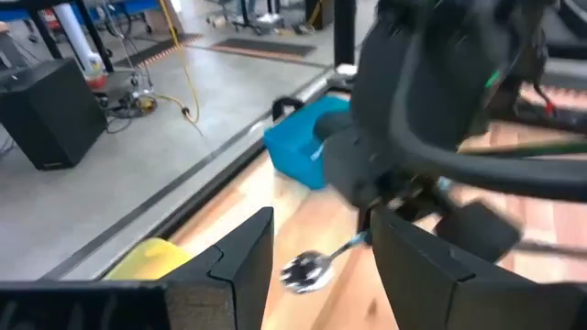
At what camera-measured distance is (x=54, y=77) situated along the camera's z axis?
188.2 cm

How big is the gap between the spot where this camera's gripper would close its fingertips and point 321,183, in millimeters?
350

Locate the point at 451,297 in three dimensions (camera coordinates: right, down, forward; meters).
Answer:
(0.032, 0.027, 0.061)

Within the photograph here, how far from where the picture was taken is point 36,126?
5.882 ft

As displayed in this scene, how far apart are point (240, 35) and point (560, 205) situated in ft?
14.23

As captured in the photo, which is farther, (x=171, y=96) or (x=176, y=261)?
(x=171, y=96)

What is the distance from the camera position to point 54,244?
4.943 feet

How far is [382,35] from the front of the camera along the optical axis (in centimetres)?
13.7

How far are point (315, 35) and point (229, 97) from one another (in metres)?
1.86

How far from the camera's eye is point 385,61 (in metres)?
0.14

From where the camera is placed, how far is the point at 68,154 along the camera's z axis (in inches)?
77.30

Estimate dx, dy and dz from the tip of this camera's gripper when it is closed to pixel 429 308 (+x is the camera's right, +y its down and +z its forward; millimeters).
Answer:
(21, 14, -41)

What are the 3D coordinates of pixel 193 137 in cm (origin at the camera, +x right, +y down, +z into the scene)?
(-77.1, -22.3, 222.2)

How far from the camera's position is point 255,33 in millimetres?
4163

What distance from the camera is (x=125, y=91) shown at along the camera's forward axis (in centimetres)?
286.8

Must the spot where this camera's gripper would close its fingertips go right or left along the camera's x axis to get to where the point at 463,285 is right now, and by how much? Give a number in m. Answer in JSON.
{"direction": "right", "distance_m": 0.022}

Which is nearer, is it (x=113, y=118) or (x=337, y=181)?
(x=337, y=181)

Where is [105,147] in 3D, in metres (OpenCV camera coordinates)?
(-1.419, -0.154, 2.200)

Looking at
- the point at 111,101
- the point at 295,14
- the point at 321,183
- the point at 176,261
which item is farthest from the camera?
the point at 295,14

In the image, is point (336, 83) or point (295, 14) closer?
point (336, 83)

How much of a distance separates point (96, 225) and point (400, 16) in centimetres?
187.4

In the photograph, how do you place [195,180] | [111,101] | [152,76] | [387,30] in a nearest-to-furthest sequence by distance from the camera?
[387,30], [195,180], [111,101], [152,76]

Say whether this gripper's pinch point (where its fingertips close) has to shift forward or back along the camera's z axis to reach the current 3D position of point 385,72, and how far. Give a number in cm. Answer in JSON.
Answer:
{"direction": "forward", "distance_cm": 3.0}

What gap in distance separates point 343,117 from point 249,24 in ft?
14.51

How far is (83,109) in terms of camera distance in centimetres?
214.0

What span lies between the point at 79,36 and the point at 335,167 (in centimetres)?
364.5

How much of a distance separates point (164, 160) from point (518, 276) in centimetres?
217.1
